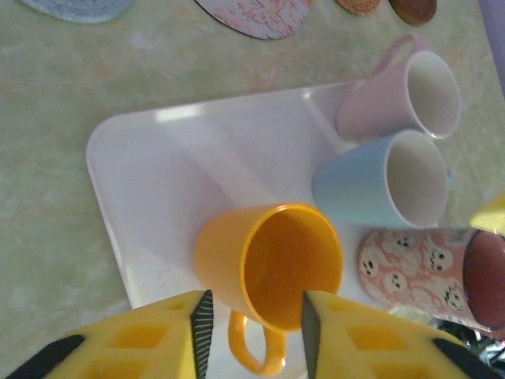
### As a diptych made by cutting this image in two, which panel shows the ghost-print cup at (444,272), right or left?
Right

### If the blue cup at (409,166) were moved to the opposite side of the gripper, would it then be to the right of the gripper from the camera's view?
No

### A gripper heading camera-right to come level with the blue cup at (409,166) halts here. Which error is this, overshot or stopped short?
Stopped short

